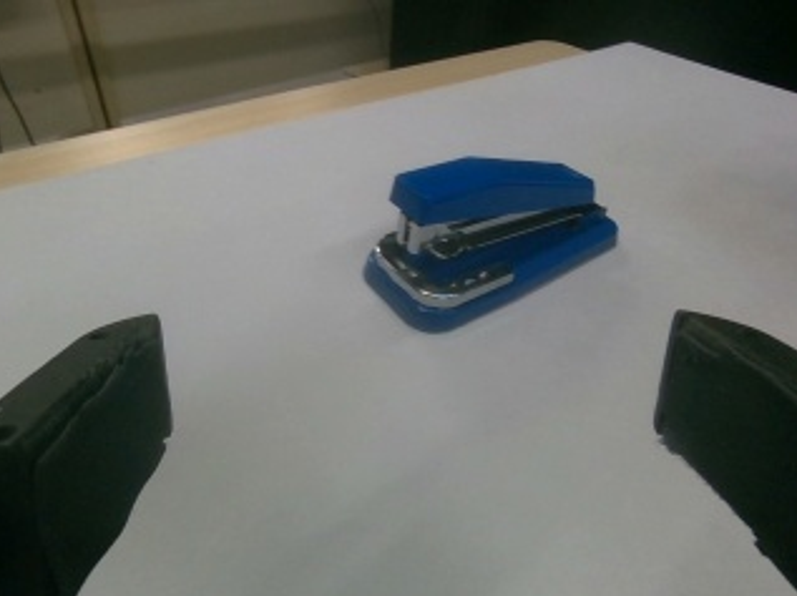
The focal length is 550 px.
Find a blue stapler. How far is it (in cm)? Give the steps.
Position in the image: (504, 220)
Edge pixels: (367, 281), (581, 174)
Apparent size = sqrt((581 - 367)^2 + (281 - 174)^2) = 239 px
Actual size ≈ 11.8 cm
Distance from the camera = focal length * actual size / apparent size = 550 * 11.8 / 239 = 27.2 cm
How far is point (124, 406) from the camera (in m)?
0.076
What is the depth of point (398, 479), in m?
0.184
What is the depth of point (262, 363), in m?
0.221
